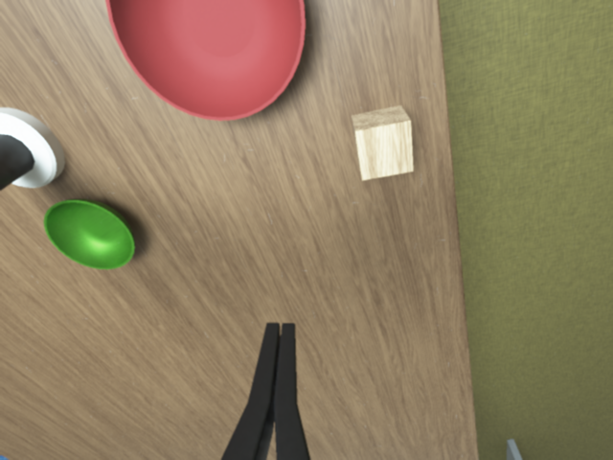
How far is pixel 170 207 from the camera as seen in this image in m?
0.452

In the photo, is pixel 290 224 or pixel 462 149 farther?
pixel 462 149

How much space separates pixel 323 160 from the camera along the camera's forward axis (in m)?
0.407

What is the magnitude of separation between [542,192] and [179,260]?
1.367 m

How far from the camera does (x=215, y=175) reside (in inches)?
16.66

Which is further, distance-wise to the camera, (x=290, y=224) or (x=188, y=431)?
(x=188, y=431)

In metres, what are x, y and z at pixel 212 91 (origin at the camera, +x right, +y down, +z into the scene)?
(-0.094, -0.137, 0.347)

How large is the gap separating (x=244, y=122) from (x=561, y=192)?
1395 millimetres

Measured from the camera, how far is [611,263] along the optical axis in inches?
59.61

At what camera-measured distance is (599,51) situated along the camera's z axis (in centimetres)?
104.4

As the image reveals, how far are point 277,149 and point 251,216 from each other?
99mm

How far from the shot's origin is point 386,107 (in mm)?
370

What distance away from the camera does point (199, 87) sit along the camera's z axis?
34.5 centimetres

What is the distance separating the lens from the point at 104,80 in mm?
363

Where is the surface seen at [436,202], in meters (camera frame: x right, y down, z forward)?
(0.162, -0.034, 0.436)

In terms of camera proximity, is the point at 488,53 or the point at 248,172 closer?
the point at 248,172

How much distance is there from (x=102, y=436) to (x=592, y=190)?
175.9 cm

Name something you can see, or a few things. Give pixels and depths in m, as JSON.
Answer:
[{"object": "bowl", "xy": [212, 51], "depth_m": 0.340}, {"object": "block", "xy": [383, 142], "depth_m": 0.341}]
